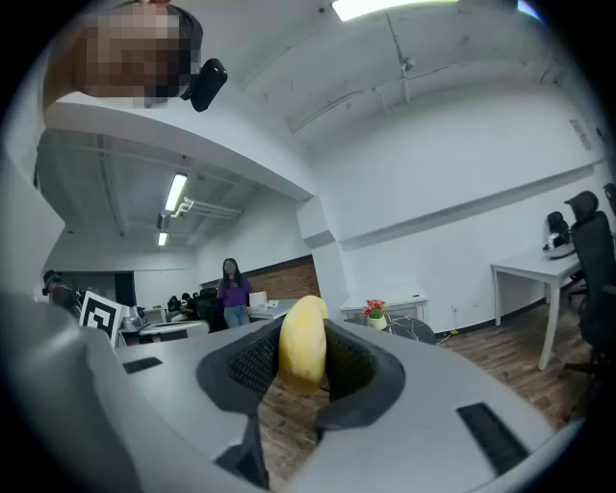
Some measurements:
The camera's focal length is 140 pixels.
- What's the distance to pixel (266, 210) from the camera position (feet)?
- approximately 8.8 ft
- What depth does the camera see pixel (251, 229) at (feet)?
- approximately 9.5 ft
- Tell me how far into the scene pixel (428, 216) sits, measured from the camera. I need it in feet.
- approximately 4.4 ft
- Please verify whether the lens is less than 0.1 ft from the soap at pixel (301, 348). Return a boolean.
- false
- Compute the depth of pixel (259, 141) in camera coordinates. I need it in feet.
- approximately 3.9 ft
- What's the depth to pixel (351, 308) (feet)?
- approximately 4.1 ft
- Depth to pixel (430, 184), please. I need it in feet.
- approximately 4.0 ft
